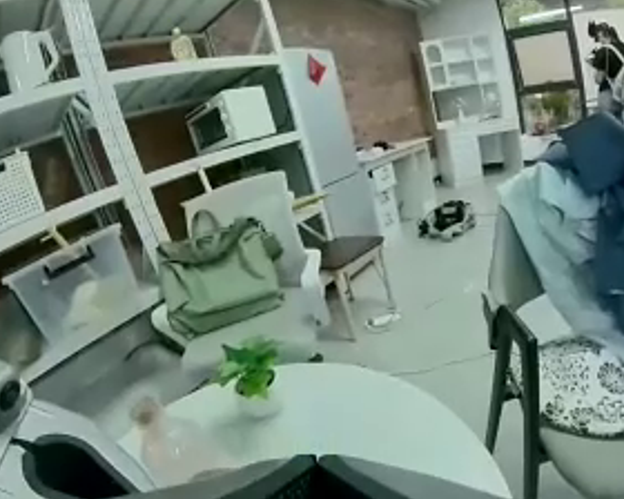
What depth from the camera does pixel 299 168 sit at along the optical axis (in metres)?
1.906

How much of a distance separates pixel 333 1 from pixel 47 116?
296.7cm

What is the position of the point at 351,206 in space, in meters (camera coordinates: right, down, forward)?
(0.255, -0.289, 2.212)

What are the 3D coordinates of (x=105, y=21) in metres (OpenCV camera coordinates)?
(-0.991, -1.132, 1.363)

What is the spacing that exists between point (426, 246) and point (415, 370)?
135.8 cm

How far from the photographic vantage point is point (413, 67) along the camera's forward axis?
407.8 cm

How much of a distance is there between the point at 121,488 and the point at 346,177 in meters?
2.129

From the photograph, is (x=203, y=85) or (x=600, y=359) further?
(x=203, y=85)

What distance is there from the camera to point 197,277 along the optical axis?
1193 mm

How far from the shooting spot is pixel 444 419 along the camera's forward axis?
286mm

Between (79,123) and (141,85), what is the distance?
50.8 centimetres

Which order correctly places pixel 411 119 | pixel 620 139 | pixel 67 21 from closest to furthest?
pixel 620 139 < pixel 67 21 < pixel 411 119

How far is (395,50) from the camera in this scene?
3.799 meters

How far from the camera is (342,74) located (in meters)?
3.104

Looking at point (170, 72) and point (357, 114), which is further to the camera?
point (357, 114)

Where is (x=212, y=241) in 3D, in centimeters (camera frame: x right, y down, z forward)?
(-37.5, -3.3, 125.5)

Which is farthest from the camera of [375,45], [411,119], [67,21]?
[411,119]

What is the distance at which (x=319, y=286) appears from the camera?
3.209 ft

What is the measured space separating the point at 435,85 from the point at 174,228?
3682mm

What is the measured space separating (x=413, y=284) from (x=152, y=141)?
67.74 inches

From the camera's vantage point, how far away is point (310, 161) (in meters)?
1.875

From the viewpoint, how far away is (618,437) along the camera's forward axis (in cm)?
34.4

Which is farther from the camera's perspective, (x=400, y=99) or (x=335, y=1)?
(x=400, y=99)
